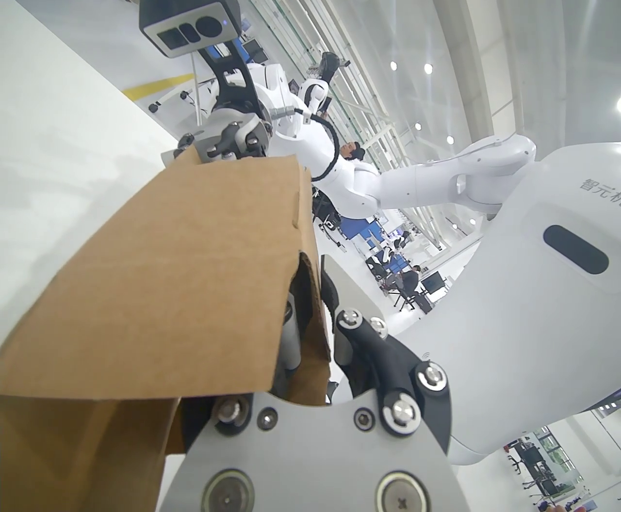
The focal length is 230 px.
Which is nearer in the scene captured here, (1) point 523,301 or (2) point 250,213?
(2) point 250,213

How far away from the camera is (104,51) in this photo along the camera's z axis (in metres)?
1.676

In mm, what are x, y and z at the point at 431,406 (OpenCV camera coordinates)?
(31, 41, 62)

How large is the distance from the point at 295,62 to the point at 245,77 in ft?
21.004

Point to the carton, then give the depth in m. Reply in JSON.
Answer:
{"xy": [170, 290], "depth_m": 0.061}

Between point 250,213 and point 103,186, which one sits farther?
point 103,186

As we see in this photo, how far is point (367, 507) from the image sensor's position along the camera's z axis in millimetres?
42

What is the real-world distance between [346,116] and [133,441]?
6.400 m

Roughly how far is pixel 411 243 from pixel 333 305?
6.191 metres

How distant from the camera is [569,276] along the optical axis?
0.217 meters

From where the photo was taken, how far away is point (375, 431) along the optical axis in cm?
5.4

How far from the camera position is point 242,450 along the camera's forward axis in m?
0.051

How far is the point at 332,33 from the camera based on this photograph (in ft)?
14.778

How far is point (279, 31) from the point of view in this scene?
4.625m

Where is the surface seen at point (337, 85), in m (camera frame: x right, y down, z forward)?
(0.476, -3.910, 5.168)

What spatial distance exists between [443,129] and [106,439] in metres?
6.754

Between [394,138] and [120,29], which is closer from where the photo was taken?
[120,29]

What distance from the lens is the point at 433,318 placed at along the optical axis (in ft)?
1.227
